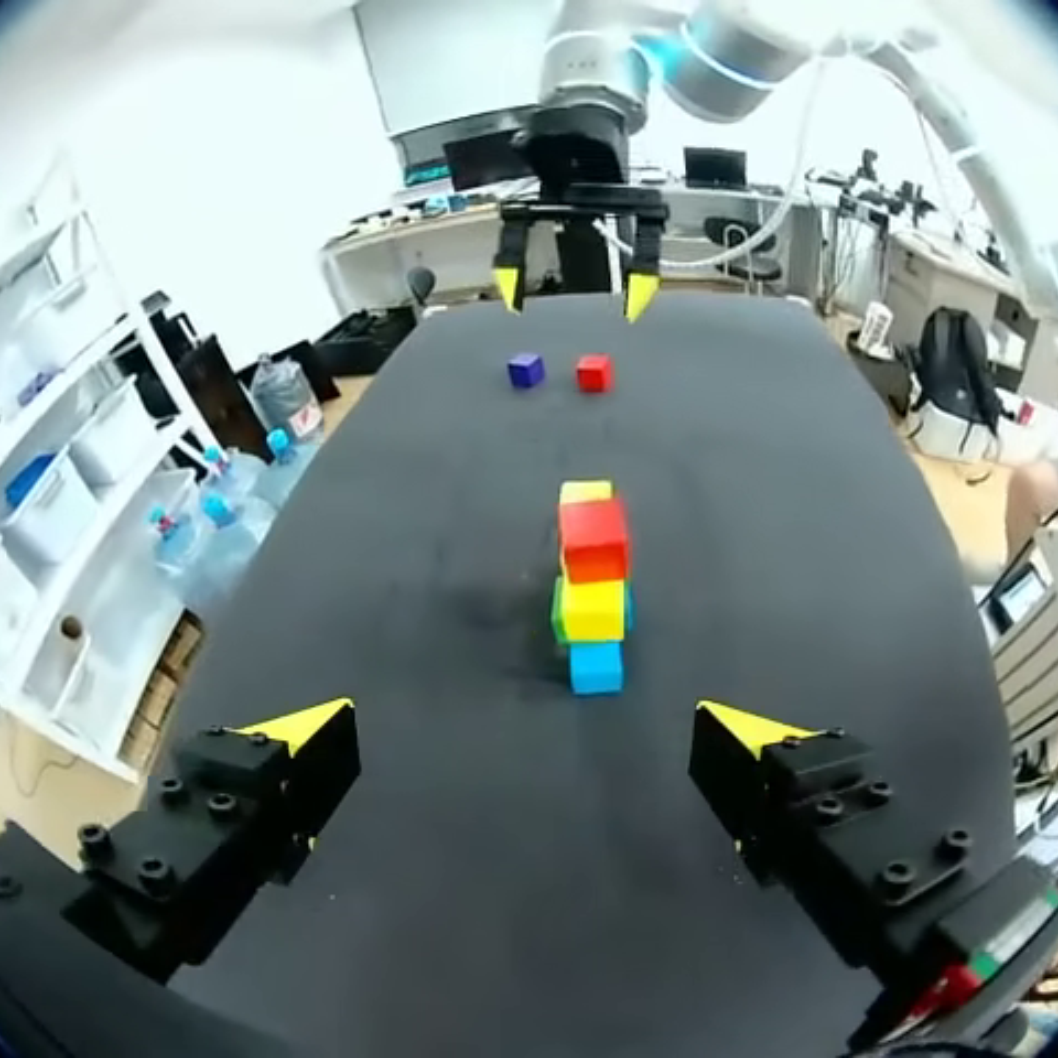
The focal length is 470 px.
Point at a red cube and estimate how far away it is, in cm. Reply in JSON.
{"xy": [596, 523], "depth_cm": 21.9}
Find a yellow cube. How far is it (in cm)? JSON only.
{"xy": [591, 607], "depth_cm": 22.7}
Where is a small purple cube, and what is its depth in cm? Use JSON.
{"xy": [527, 369], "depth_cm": 51.7}
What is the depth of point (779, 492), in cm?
36.5
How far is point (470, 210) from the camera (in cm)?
211.5
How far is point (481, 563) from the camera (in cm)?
37.0
